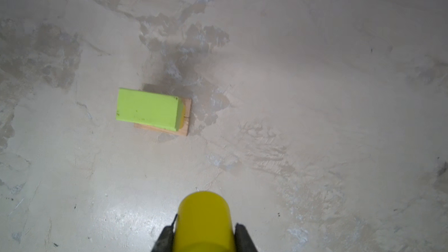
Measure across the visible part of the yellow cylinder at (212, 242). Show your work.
True size ≈ 2.7 cm
Edge pixels: (174, 237), (235, 246)
Apparent size = √((235 - 174)² + (246 - 237)²) = 62 px
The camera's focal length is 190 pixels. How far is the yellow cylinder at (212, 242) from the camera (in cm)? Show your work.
Depth = focal length · true size / apparent size = 190 · 2.7 / 62 = 8.3 cm
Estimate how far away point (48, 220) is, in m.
0.29
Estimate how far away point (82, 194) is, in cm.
29.1
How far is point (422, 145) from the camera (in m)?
0.26
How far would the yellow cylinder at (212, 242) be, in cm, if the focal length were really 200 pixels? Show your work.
Depth = focal length · true size / apparent size = 200 · 2.7 / 62 = 8.7 cm
